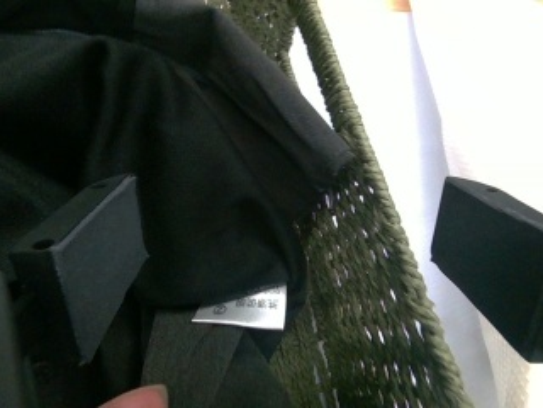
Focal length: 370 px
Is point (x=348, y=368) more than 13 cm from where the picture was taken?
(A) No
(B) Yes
(B) Yes
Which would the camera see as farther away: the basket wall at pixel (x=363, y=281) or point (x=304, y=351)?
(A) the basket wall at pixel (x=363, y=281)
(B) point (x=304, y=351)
(B) point (x=304, y=351)
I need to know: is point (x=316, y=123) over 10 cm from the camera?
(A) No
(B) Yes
(B) Yes
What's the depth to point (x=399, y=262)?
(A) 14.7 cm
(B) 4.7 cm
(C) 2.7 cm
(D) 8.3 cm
(A) 14.7 cm
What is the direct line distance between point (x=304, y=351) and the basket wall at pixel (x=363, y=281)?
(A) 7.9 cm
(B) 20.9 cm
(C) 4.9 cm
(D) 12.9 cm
(A) 7.9 cm
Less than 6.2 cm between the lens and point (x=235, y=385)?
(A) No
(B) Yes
(A) No
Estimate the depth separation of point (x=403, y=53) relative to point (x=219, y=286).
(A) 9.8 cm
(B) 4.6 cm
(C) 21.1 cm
(C) 21.1 cm
